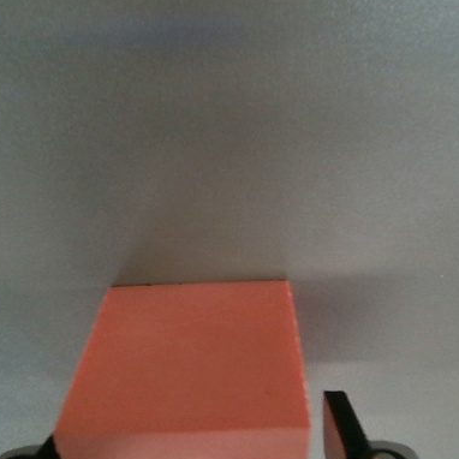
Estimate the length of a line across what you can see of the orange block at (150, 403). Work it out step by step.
Actual span ≈ 6.2 cm
Endpoints: (65, 403), (307, 403)
Apparent span = 307 − 65 = 242 px
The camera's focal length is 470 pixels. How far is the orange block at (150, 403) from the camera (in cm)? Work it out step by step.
Depth = focal length × actual span / apparent span = 470 × 6.2 / 242 = 12.0 cm
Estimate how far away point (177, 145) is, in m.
0.138
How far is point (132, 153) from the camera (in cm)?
13.9
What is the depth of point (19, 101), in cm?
13.1
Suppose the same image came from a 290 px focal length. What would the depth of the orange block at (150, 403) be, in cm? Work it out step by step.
Depth = focal length × actual span / apparent span = 290 × 6.2 / 242 = 7.4 cm
